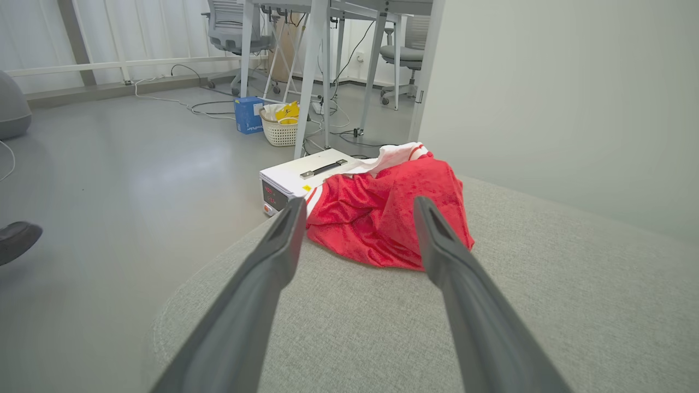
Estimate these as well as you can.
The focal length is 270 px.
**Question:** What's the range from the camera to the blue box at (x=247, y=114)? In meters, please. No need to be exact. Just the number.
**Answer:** 1.6

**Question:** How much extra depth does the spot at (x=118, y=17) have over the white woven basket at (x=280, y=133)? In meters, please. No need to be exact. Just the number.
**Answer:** 0.5

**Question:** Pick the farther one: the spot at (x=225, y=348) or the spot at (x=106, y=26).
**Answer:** spot at (x=106, y=26)

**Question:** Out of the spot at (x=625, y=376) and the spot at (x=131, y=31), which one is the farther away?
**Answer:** spot at (x=131, y=31)

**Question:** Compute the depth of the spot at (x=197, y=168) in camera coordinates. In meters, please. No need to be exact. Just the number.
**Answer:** 1.3

